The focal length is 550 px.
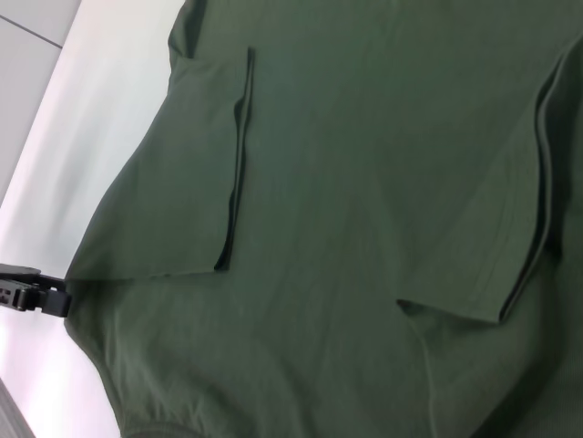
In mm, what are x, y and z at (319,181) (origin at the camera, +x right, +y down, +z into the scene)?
(14, -24, 339)

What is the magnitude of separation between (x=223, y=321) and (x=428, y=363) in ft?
0.511

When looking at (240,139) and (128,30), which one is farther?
(128,30)

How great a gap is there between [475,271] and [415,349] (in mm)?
47

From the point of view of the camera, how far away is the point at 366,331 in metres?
0.283

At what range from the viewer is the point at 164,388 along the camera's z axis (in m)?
0.391

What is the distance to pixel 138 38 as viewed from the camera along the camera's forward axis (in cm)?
61.6

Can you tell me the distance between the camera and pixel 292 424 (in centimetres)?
29.9

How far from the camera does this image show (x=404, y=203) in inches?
11.37

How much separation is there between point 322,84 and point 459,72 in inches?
4.03

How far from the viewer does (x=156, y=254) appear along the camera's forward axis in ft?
1.465

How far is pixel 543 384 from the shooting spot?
21.6 cm

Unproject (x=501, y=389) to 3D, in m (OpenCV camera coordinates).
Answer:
(0.083, 0.069, 0.227)

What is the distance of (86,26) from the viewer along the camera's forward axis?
0.745 metres

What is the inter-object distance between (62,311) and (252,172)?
0.235 meters

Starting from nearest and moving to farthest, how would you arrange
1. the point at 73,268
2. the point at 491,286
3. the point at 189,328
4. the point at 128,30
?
the point at 491,286 → the point at 189,328 → the point at 73,268 → the point at 128,30

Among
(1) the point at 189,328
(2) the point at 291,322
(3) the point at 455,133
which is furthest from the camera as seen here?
(1) the point at 189,328

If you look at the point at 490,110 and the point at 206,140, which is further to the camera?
the point at 206,140

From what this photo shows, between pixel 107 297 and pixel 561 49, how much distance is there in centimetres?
39.9

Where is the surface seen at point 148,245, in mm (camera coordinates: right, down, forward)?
(-123, 20, 459)

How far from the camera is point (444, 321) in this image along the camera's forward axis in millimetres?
252

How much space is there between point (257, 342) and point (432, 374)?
121 mm
